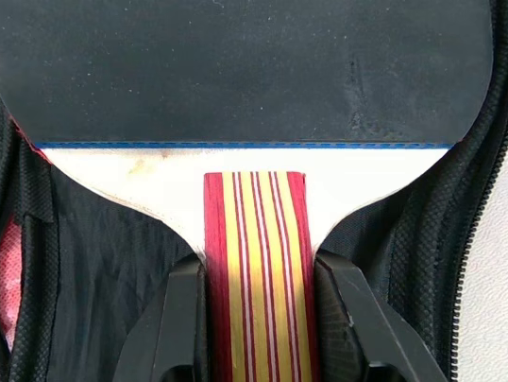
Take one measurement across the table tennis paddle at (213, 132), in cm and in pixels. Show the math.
True size ≈ 11.6 cm
Opposite edges: (25, 132), (465, 132)
Size in the image = 465 - 25 = 440 px
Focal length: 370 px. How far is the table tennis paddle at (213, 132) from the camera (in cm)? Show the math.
Distance from the camera = focal length · true size / size in the image = 370 · 11.6 / 440 = 9.8 cm
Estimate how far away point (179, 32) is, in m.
0.097
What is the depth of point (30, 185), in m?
0.130
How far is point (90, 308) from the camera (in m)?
0.119
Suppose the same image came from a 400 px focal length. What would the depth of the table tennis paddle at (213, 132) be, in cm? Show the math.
Distance from the camera = focal length · true size / size in the image = 400 · 11.6 / 440 = 10.5 cm
